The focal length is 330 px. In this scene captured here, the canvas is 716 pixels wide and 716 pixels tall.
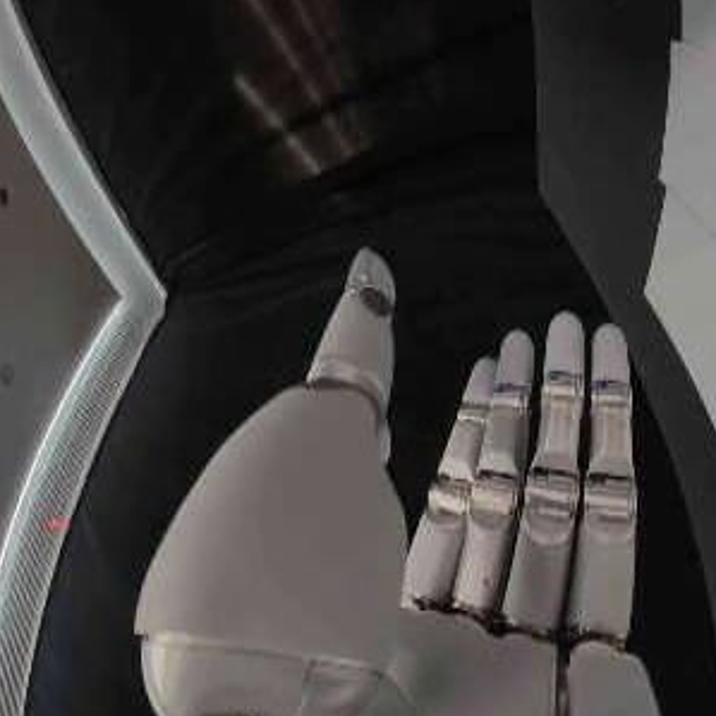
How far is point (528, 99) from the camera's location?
2.974 feet

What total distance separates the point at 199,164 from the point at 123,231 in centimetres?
58.7

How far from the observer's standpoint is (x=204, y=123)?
1.13 metres

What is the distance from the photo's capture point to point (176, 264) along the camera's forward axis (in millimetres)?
1571

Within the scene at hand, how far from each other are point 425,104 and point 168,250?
1.31 meters

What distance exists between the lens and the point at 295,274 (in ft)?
4.24

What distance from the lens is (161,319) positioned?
1.60m

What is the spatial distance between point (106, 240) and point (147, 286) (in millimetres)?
296

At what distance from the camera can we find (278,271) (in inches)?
53.12

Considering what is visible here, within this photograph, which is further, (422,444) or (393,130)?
(393,130)

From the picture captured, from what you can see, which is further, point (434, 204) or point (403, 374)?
point (434, 204)

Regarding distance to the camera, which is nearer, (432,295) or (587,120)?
(587,120)

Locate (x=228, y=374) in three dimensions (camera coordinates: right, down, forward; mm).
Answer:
(-453, 38, 1100)

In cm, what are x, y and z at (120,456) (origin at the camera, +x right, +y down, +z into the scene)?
(-97.2, 28.3, 111.0)

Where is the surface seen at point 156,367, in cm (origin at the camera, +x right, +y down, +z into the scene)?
(-91.7, 0.9, 134.3)

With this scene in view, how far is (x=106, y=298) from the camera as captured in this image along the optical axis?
134.1cm

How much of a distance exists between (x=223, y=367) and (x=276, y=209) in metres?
0.58

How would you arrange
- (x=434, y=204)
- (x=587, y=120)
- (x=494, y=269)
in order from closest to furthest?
(x=587, y=120), (x=494, y=269), (x=434, y=204)

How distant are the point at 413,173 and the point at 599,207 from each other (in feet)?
3.02

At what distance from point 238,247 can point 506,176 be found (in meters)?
1.17

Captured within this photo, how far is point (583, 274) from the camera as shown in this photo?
82.2 centimetres

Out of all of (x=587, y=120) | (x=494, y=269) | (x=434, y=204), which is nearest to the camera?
(x=587, y=120)

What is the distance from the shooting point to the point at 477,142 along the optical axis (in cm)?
104.7
